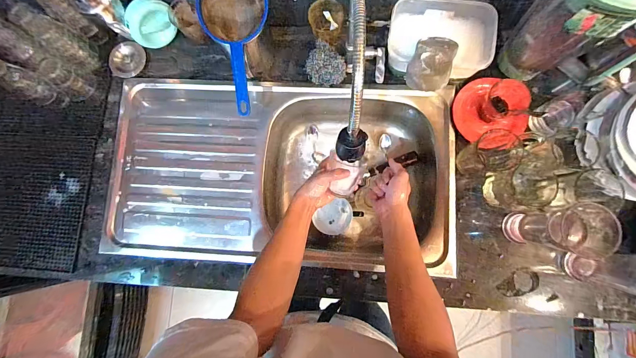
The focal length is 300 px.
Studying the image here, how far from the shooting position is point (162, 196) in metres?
0.650

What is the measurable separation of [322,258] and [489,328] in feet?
4.152

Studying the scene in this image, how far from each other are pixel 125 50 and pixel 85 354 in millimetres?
1188

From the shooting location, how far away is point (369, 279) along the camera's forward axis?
606 millimetres

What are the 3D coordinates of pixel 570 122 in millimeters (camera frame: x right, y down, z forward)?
(496, -111, 583)

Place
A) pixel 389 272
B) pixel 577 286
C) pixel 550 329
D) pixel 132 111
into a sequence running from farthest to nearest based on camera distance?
pixel 550 329 > pixel 132 111 > pixel 577 286 > pixel 389 272

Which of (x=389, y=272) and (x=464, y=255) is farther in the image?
(x=464, y=255)

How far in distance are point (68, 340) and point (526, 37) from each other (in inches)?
66.91

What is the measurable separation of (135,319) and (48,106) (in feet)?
3.514

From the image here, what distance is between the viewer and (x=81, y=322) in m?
1.150

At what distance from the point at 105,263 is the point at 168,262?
0.145 meters

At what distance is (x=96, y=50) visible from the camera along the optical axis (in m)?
0.676

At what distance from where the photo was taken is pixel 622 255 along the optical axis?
561 mm

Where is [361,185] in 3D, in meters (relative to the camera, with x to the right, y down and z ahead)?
(0.110, 0.016, 0.742)

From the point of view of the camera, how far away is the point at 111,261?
0.655m

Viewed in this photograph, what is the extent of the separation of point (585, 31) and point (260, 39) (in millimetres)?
565

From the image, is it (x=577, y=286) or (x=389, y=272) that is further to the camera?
(x=577, y=286)

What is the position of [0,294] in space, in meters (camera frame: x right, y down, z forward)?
(-0.942, 0.343, 0.882)

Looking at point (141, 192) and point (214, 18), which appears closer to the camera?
point (214, 18)

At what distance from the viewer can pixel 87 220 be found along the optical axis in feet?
2.161

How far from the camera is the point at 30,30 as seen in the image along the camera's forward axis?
59.4cm

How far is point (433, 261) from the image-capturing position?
1.964 ft

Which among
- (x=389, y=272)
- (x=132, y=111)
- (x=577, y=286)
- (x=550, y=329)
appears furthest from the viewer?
(x=550, y=329)
